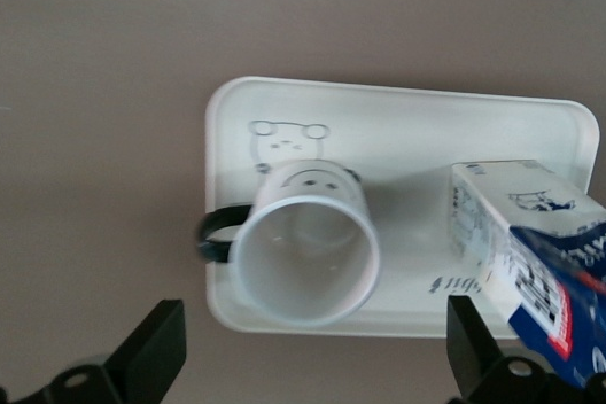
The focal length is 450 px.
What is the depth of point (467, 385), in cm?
12.2
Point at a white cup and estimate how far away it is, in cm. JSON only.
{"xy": [305, 243], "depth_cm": 37.1}
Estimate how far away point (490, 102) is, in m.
0.348
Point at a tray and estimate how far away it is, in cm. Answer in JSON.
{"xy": [412, 117], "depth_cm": 34.9}
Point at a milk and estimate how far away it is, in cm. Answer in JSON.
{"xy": [573, 261], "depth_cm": 23.4}
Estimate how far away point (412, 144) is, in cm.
35.5
